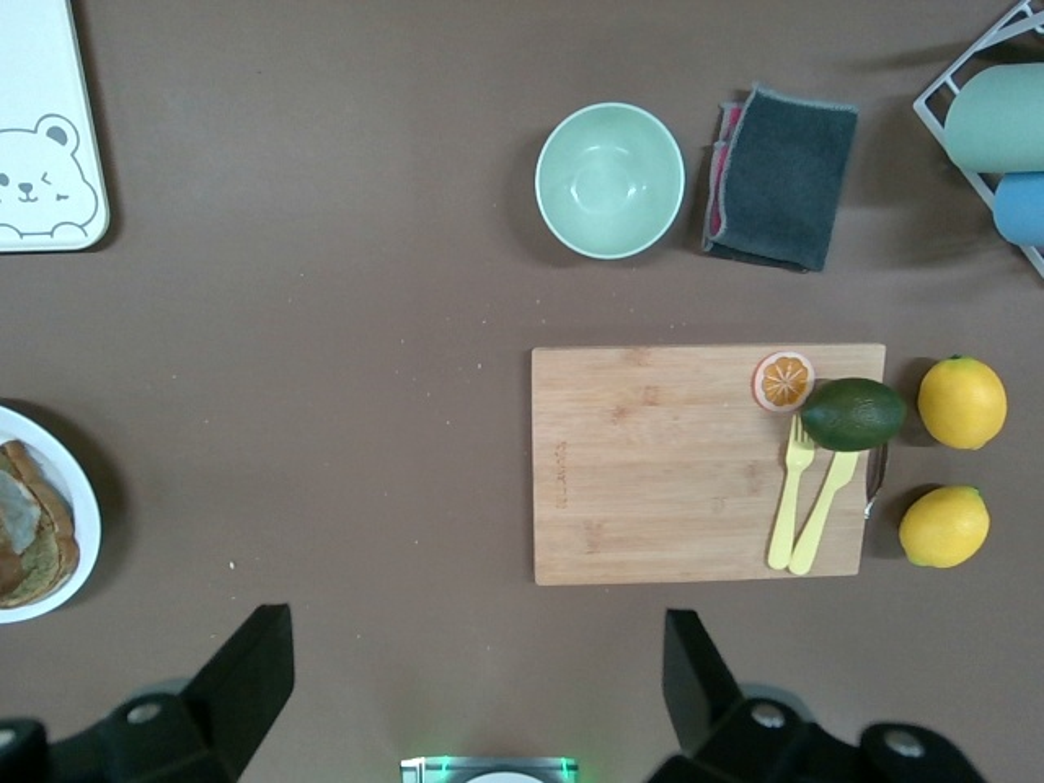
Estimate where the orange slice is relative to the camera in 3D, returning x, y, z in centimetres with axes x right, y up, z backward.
(23.9, 1.7, -57.9)
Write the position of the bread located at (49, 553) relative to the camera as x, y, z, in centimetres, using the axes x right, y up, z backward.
(-44.2, -14.8, -58.0)
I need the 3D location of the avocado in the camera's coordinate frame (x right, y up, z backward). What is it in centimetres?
(27.9, -1.8, -53.3)
